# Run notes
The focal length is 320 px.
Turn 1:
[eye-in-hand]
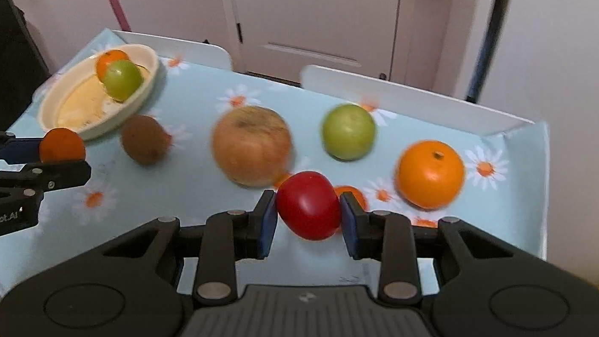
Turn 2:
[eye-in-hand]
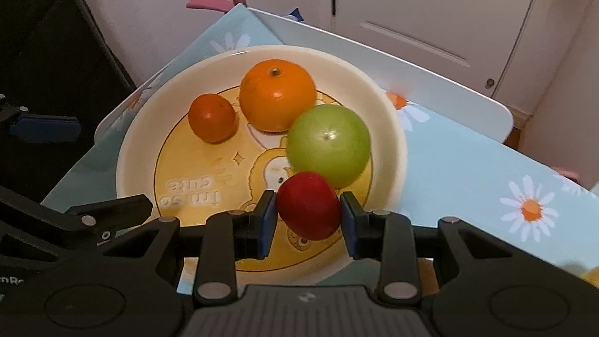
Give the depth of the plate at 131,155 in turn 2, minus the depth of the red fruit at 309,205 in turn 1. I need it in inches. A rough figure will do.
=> 3
